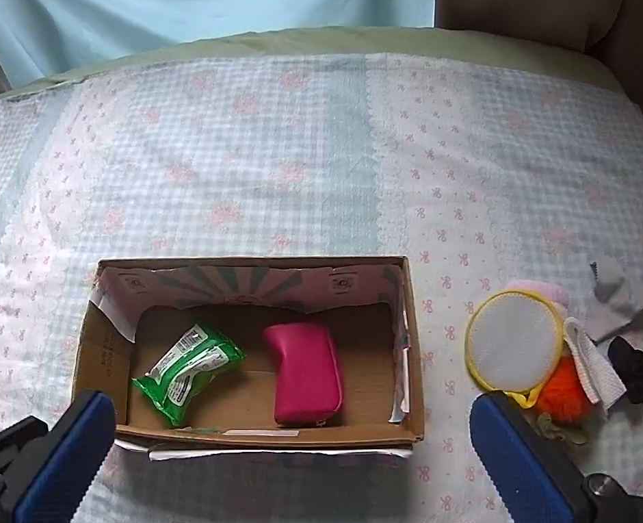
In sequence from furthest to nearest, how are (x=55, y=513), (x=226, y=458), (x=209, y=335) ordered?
(x=209, y=335) > (x=226, y=458) > (x=55, y=513)

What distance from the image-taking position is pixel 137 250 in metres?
0.52

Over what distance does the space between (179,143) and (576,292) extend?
1.976ft

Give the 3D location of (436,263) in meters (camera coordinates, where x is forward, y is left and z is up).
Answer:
(0.488, -0.138, -0.002)

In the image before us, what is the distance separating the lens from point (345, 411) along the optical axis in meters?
0.41

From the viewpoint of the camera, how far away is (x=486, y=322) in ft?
1.37

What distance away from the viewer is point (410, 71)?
64.1cm

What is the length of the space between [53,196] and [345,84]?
0.52m

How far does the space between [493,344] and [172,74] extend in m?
0.69

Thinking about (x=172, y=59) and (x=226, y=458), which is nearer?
(x=226, y=458)

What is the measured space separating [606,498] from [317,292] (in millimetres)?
371

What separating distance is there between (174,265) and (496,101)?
54.4cm

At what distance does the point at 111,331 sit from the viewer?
406mm

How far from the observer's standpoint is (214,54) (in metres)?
0.71

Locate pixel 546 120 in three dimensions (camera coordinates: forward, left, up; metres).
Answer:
(0.581, -0.367, 0.227)

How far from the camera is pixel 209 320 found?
464 millimetres

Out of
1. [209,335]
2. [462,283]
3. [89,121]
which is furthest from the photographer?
[89,121]

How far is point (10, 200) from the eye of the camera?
0.60m

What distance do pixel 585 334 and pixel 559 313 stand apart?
0.140 feet

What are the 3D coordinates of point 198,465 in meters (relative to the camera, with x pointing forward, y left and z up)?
(0.390, 0.127, -0.215)

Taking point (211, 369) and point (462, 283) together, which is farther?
point (462, 283)

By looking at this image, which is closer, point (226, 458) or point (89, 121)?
point (226, 458)

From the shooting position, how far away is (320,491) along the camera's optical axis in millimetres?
373
